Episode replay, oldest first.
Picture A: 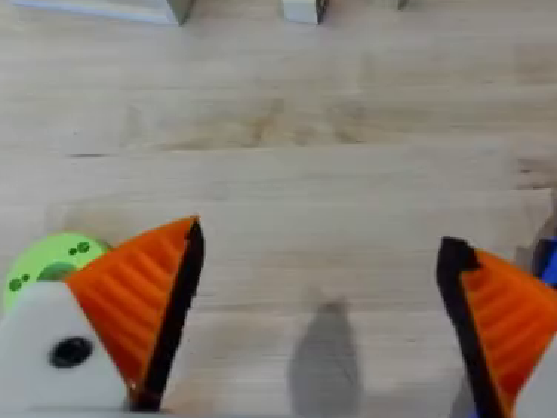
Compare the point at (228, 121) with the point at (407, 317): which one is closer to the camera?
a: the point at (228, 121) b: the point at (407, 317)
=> b
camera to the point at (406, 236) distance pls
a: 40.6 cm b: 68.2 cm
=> a
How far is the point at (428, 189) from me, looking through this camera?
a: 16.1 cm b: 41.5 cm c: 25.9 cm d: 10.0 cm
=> b
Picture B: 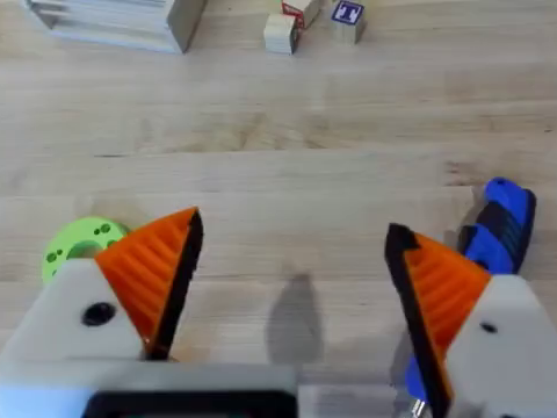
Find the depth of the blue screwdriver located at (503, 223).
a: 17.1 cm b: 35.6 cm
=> b
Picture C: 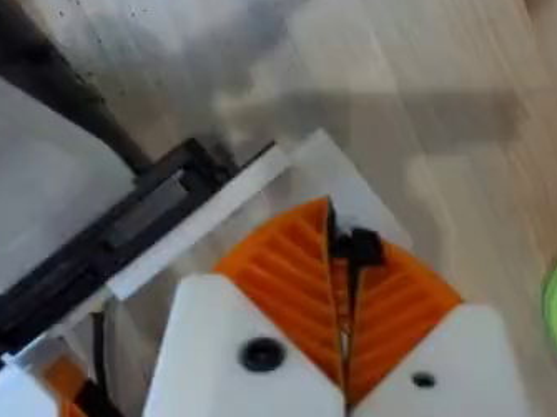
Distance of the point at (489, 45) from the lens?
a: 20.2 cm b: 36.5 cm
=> b
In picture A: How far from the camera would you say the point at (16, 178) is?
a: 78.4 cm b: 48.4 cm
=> b
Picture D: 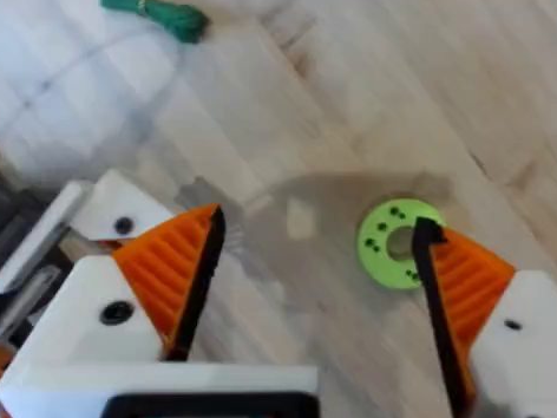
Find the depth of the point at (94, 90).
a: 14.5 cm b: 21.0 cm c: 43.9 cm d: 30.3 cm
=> c
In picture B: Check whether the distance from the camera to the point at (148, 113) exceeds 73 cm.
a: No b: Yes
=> a
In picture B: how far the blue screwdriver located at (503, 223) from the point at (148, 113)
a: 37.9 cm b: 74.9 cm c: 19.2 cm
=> a
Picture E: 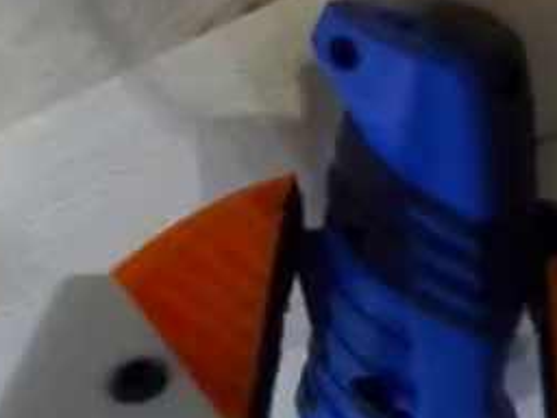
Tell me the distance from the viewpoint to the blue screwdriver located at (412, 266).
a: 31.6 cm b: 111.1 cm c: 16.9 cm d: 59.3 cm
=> c
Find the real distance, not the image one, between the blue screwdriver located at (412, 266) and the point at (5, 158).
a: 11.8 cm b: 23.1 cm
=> a
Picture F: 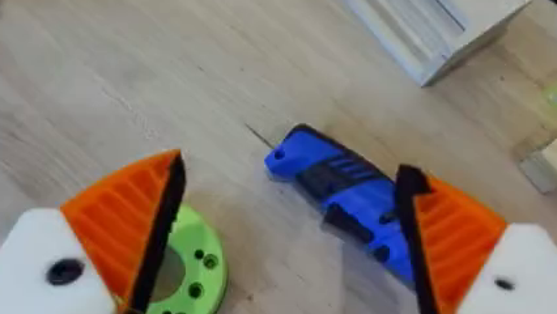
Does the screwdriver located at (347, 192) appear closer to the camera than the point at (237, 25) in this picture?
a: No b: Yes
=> b
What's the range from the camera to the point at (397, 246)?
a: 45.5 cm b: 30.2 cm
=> b
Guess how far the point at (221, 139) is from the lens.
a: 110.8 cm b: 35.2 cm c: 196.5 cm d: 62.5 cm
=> b
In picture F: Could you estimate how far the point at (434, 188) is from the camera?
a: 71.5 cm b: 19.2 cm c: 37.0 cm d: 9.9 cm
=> b
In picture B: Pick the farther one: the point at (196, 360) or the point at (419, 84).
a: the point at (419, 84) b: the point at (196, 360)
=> a
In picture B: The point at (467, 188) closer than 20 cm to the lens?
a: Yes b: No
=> b
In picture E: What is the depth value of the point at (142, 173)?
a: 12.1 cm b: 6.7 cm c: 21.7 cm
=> c
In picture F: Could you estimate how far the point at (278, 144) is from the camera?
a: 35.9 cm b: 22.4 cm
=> a
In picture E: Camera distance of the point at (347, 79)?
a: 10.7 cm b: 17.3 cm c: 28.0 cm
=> b
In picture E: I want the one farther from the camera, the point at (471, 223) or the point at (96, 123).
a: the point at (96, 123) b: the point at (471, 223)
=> a
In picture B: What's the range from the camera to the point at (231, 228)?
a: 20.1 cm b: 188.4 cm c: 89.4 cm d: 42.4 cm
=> d
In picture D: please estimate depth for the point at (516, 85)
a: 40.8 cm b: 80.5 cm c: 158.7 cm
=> a
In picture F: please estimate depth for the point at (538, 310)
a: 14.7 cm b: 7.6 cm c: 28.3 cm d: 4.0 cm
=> a
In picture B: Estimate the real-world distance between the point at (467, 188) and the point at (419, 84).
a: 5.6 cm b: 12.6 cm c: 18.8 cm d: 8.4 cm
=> b
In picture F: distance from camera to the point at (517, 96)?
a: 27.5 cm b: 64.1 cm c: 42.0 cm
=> c
